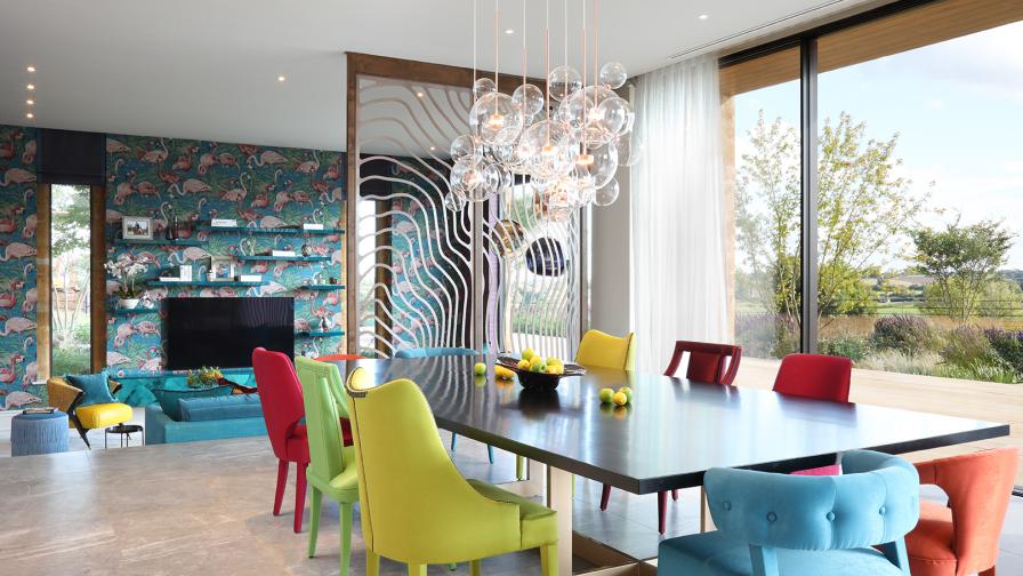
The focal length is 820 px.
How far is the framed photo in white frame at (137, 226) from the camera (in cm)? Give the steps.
Edges: (121, 228), (153, 228)
Physical size: about 37.3 cm
Apparent size = 153 - 121 = 32 px
Distance = focal length * physical size / apparent size = 820 * 37.3 / 32 = 955.8 cm
